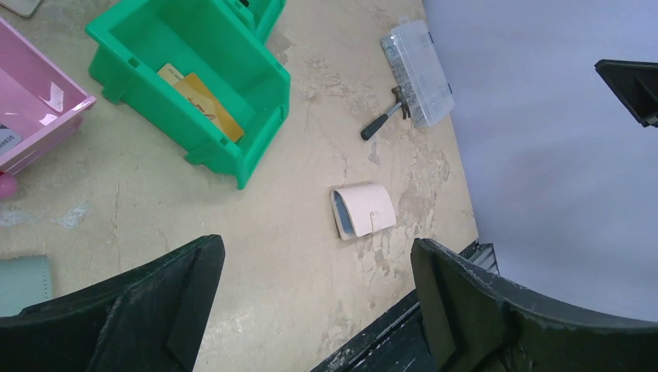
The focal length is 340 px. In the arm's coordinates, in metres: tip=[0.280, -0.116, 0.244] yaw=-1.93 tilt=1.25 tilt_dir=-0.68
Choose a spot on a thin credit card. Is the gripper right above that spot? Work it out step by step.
Thin credit card: pixel (8, 137)
Spot straight below the gripper: (152, 263)
Gap right in the picture ≈ -0.116 m
Gap up in the picture ≈ 0.086 m
Picture right, in the arm's axes = (cos(yaw), sin(yaw)) = (cos(-1.93), sin(-1.93)) = (-0.352, -0.936)
Picture up, in the arm's axes = (-sin(yaw), cos(yaw)) = (0.936, -0.352)
Move = gap right × picture right + gap up × picture up = -0.116 × (-0.352, -0.936) + 0.086 × (0.936, -0.352) = (0.121, 0.078) m
Target = tip + move = (0.280, -0.116) + (0.121, 0.078) = (0.401, -0.038) m
Length of the move = √(0.121² + 0.078²) = 0.144 m
Lined up (within 0.02 m)? 0.144 ≥ 0.02, so no
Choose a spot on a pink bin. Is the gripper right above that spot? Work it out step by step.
Pink bin: pixel (44, 101)
Spot straight below the gripper: (152, 263)
Gap right in the picture ≈ -0.102 m
Gap up in the picture ≈ 0.122 m
Picture right, in the arm's axes = (cos(yaw), sin(yaw)) = (cos(-1.93), sin(-1.93)) = (-0.352, -0.936)
Picture up, in the arm's axes = (-sin(yaw), cos(yaw)) = (0.936, -0.352)
Move = gap right × picture right + gap up × picture up = -0.102 × (-0.352, -0.936) + 0.122 × (0.936, -0.352) = (0.150, 0.053) m
Target = tip + move = (0.280, -0.116) + (0.150, 0.053) = (0.430, -0.063) m
Length of the move = √(0.150² + 0.053²) = 0.159 m
Lined up (within 0.02 m)? 0.159 ≥ 0.02, so no
